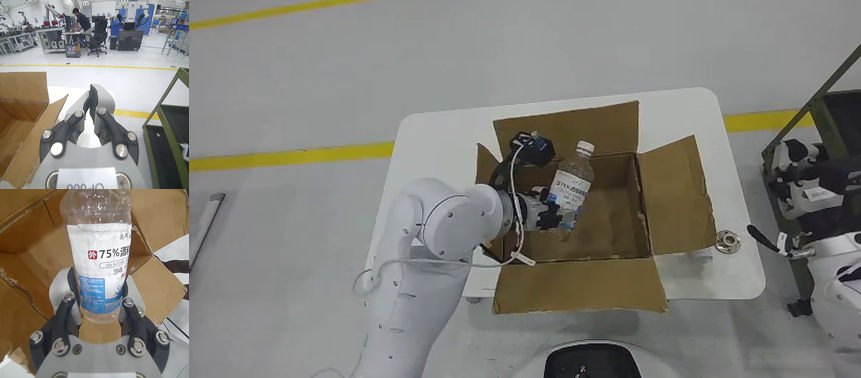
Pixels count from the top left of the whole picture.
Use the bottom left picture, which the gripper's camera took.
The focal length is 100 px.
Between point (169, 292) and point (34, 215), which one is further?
point (169, 292)

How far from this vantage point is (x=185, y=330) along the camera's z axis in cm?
148.5

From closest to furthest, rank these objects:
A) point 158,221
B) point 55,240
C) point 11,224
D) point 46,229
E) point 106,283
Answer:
point 106,283, point 11,224, point 158,221, point 46,229, point 55,240

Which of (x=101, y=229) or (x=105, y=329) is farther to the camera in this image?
(x=105, y=329)

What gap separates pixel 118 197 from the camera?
0.231ft

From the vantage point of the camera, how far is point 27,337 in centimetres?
16.7

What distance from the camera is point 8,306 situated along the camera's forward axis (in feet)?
0.56

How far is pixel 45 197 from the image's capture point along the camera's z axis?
0.18 meters

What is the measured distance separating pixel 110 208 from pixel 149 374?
0.10 meters

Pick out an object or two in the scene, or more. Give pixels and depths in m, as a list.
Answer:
- alcohol bottle (97, 227): 0.074 m

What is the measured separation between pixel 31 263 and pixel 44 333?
31.9 centimetres

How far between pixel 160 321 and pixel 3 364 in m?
0.57

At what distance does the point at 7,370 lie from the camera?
39.7 cm

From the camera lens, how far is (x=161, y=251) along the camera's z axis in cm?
120.4

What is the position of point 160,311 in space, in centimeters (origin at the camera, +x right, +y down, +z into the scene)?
(14.4, 6.2, 21.7)

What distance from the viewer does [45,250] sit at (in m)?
0.33

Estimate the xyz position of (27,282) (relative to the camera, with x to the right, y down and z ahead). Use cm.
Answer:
(-16.3, -0.1, 25.3)
